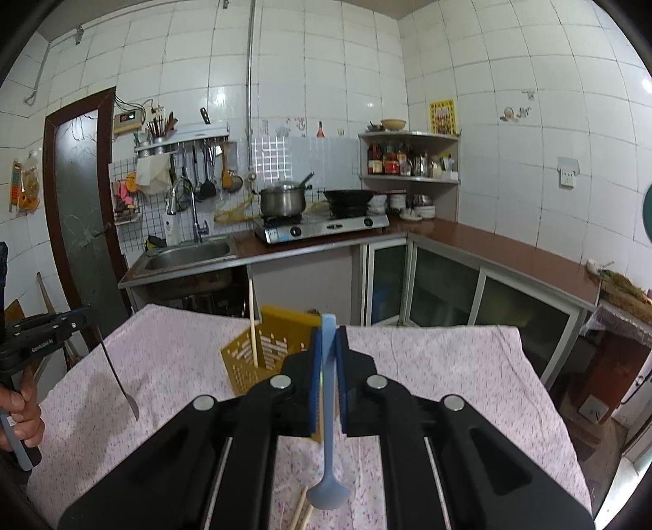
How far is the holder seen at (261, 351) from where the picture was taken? 38 centimeters
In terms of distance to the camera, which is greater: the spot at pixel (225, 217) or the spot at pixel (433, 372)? the spot at pixel (225, 217)
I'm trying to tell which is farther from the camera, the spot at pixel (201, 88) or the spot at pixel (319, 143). the spot at pixel (319, 143)
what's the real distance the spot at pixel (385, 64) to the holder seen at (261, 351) 229 centimeters
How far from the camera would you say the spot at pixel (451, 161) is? 151 centimeters
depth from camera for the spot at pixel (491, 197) 137 centimeters
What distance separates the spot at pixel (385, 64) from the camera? 157 centimeters
